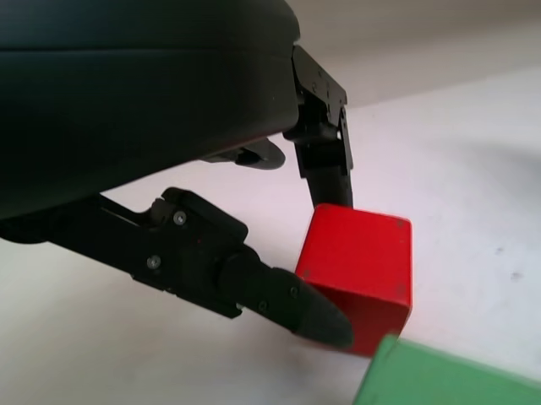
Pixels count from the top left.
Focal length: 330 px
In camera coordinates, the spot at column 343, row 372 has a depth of 0.16 meters.
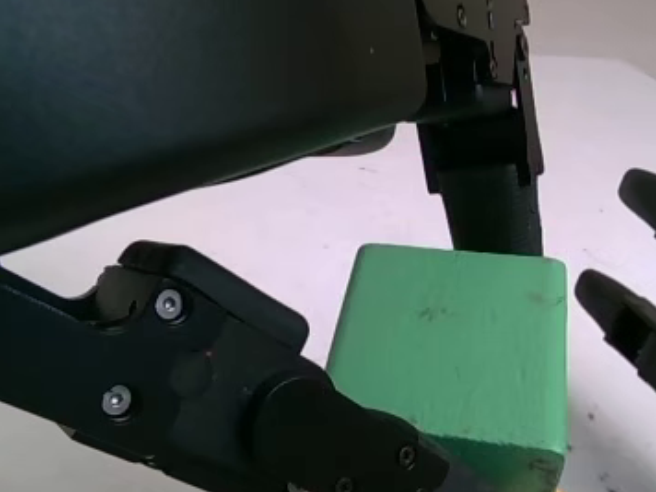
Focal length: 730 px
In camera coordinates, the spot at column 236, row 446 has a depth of 0.09 meters.
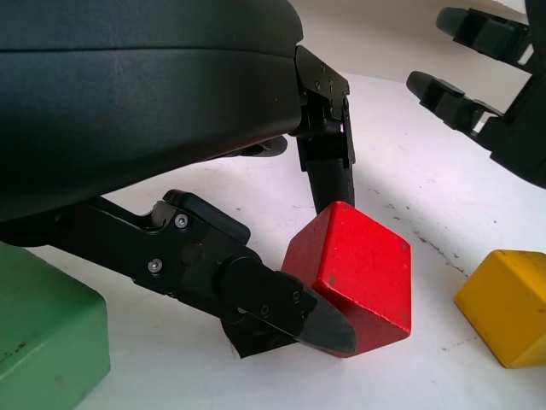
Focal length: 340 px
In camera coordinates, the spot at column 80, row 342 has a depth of 0.10 meters.
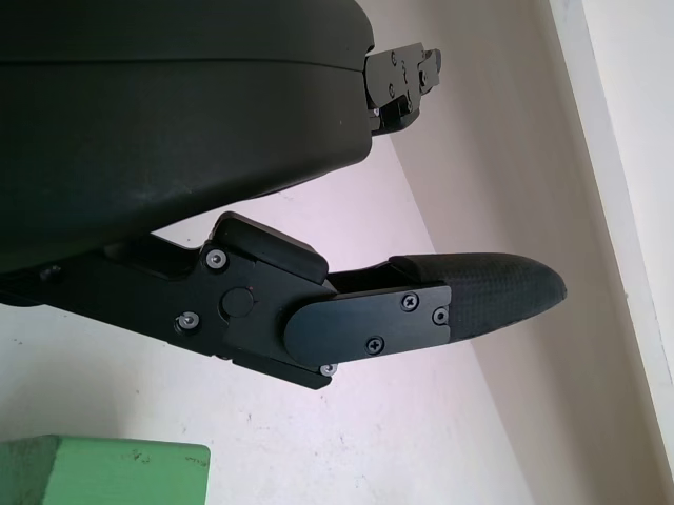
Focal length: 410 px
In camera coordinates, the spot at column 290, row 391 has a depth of 0.24 meters.
